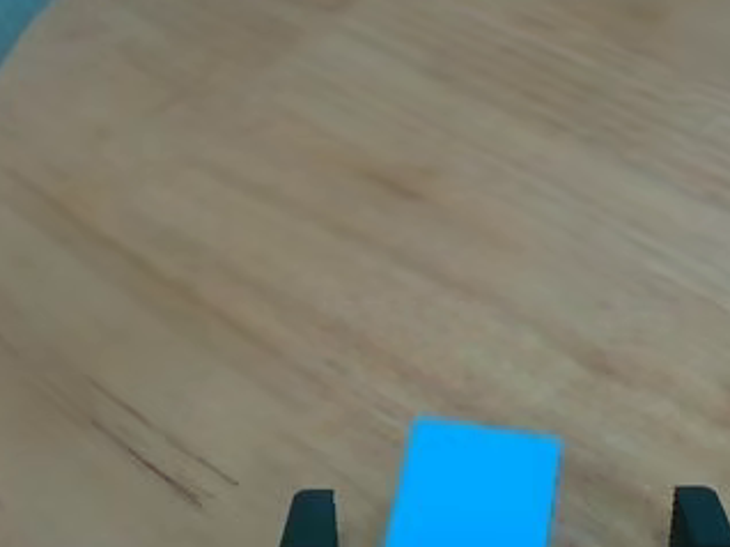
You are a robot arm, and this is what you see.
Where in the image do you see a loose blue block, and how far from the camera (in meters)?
476,518, 0.168m

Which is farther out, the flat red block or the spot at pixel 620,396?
Not in the image

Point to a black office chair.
Black office chair not found

